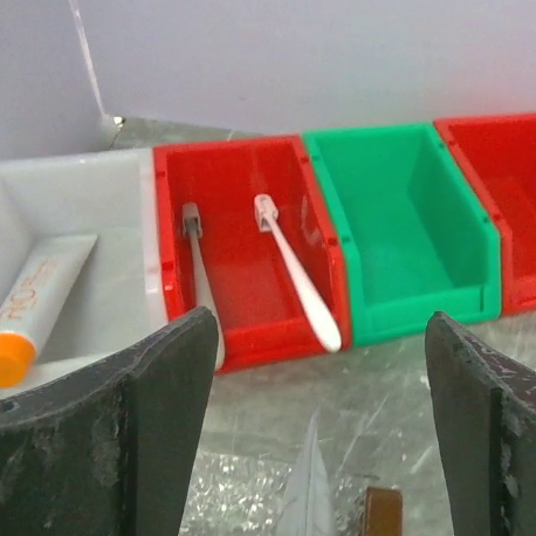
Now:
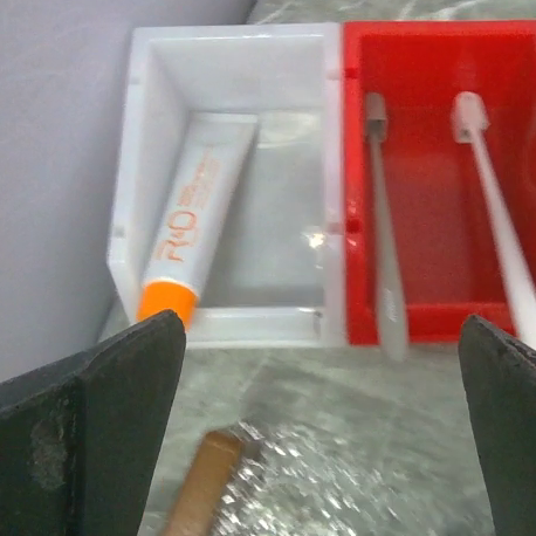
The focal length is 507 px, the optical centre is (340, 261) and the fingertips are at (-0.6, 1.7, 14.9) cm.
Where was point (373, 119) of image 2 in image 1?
[190, 217]
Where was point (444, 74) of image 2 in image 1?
[242, 187]
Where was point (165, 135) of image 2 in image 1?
[12, 245]
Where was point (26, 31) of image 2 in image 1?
out of view
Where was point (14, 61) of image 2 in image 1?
out of view
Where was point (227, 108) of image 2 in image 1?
[69, 231]
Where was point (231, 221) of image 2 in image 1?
[73, 304]
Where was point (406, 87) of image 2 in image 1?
[214, 198]
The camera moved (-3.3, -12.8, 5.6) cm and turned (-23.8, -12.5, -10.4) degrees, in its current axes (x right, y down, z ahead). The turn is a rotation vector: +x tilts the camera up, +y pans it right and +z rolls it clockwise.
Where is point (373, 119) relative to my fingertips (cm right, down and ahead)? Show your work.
Match in image 1: (190, 217)
Lens distortion: small
With the camera's turn undone = (190, 217) rotated by (23.8, 12.5, 10.4) degrees = (325, -30)
Parallax in y = -30 - 119 = -149 px
Pixels from centre = -30 - 261 = -291 px
Depth = (focal length × move down - pixels from centre × move ahead) / parallax = (507 × (-12.8) - (-291) × 5.6) / (-149) = (-6489.6 - (-1629.6)) / (-149) = -4860 / (-149) = 32.6 cm
Right of the camera = (x - centre x) × depth / focal length = (373 - 340) × 32.6 / 507 = 2.1 cm
Down from the camera = (y - centre y) × depth / focal length = (119 - 261) × 32.6 / 507 = -9.1 cm
Offset = (right, down, depth) - fingertips = (2.1, -9.1, 32.6) - (-0.6, 1.7, 14.9) = (2.7, -10.8, 17.7) cm
Is that point where the fingertips would close? no
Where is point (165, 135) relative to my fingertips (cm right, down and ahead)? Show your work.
Match in image 1: (12, 245)
Lens distortion: small
With the camera's turn undone = (12, 245) rotated by (23.8, 12.5, 10.4) degrees = (150, -20)
Parallax in y = -20 - 135 = -155 px
Pixels from centre = -20 - 261 = -281 px
Depth = (focal length × move down - pixels from centre × move ahead) / parallax = (507 × (-12.8) - (-281) × 5.6) / (-155) = (-6489.6 - (-1573.6)) / (-155) = -4916 / (-155) = 31.7 cm
Right of the camera = (x - centre x) × depth / focal length = (165 - 340) × 31.7 / 507 = -10.9 cm
Down from the camera = (y - centre y) × depth / focal length = (135 - 261) × 31.7 / 507 = -7.9 cm
Offset = (right, down, depth) - fingertips = (-10.9, -7.9, 31.7) - (-0.6, 1.7, 14.9) = (-10.3, -9.6, 16.8) cm
Is that point where the fingertips would close? no
